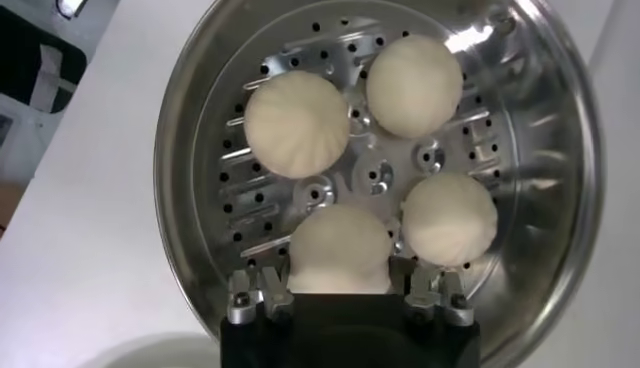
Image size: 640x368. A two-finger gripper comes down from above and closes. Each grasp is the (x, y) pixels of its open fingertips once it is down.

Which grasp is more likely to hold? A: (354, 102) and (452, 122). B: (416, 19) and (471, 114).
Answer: A

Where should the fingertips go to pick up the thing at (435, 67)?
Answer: [[379, 40], [435, 138]]

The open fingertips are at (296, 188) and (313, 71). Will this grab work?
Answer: Yes

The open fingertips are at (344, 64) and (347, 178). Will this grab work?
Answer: No

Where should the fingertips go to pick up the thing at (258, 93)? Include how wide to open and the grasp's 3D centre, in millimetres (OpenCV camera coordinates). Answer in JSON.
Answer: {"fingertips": [[242, 90], [345, 164]], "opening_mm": 90, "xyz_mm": [-20, -41, 236]}

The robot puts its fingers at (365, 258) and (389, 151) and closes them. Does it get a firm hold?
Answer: No

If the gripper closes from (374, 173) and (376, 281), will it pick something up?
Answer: No

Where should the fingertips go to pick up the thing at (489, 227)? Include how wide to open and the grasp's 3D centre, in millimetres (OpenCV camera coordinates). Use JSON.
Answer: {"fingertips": [[433, 272], [451, 162]], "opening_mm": 90, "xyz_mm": [96, 26, 264]}

